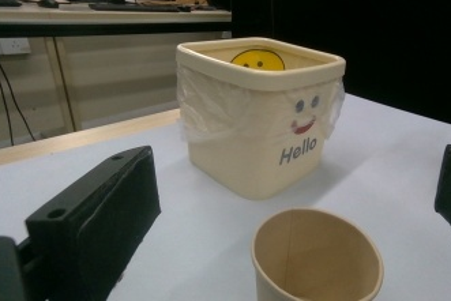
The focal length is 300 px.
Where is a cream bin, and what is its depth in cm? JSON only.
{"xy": [260, 119], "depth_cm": 27.9}
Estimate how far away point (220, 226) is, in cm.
29.1
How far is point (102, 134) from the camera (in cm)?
48.8
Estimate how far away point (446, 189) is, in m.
0.078
